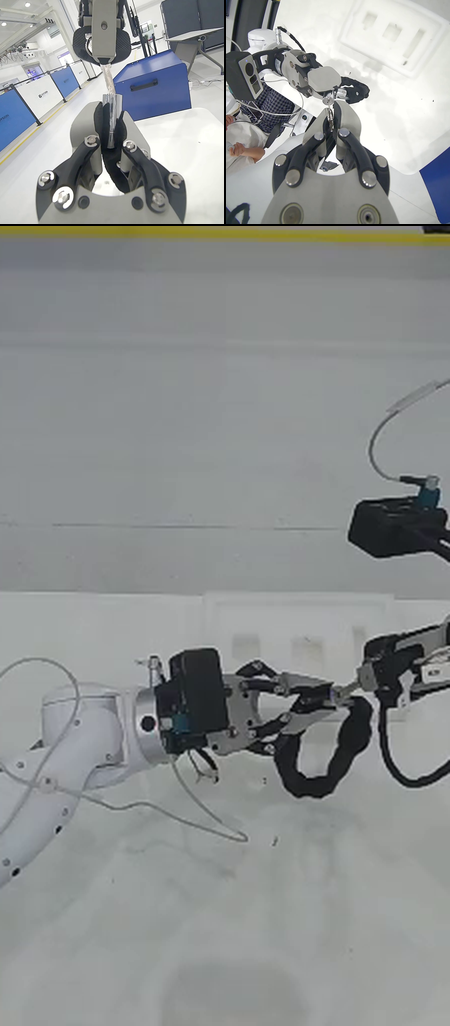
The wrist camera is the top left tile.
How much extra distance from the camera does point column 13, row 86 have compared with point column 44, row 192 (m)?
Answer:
Roughly 2.70 m
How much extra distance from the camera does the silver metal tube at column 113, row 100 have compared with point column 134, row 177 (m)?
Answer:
Roughly 0.03 m
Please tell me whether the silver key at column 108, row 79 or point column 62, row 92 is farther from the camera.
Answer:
Point column 62, row 92
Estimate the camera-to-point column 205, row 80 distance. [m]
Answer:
Roughly 2.09 m
